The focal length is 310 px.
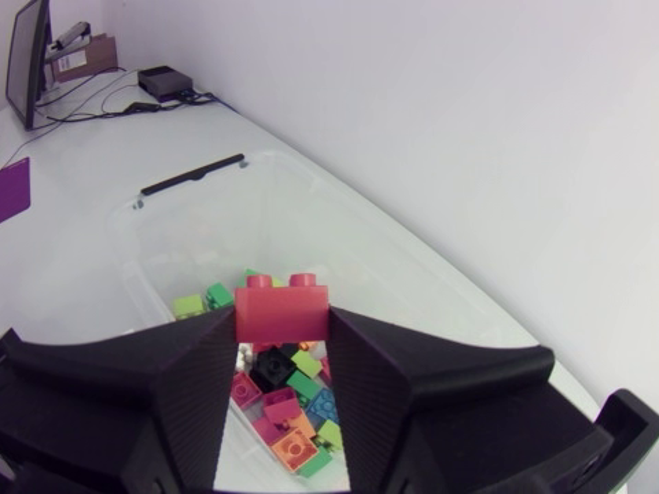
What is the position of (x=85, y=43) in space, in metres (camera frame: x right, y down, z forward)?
(-0.952, -0.827, 0.761)

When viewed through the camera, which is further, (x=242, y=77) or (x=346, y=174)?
(x=242, y=77)

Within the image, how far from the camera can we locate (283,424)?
10.09 inches

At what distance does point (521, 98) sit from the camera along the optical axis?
323 millimetres

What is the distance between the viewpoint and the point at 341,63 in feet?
1.600

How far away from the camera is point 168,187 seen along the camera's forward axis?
235 millimetres

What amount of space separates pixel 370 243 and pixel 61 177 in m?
0.631

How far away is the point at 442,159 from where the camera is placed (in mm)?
455

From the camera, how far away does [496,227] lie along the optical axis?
1.438 feet

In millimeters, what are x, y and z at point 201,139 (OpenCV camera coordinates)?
(-286, -244, 633)

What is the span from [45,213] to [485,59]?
0.755 metres

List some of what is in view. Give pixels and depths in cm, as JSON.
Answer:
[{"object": "held brick", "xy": [282, 305], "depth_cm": 10.2}]

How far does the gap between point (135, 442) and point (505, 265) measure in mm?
523

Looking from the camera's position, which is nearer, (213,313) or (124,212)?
(213,313)

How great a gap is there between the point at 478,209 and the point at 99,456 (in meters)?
0.505

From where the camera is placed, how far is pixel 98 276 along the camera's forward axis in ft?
1.134

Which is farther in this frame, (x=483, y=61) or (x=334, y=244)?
(x=483, y=61)

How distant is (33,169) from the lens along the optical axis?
1.492 ft
